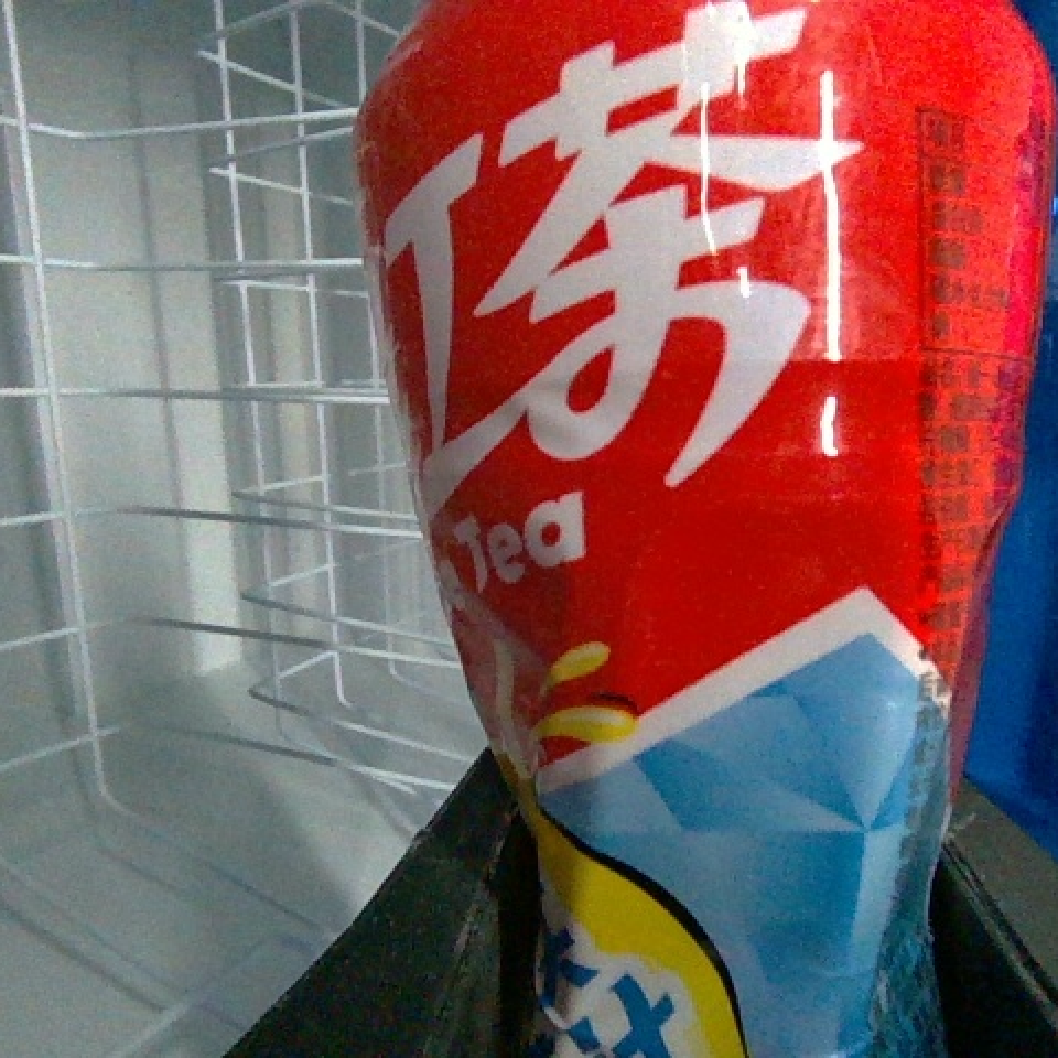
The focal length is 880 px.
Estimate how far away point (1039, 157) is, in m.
0.068
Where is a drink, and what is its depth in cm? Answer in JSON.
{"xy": [706, 254], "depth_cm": 6.1}
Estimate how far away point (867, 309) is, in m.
0.062
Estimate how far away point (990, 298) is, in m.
0.065
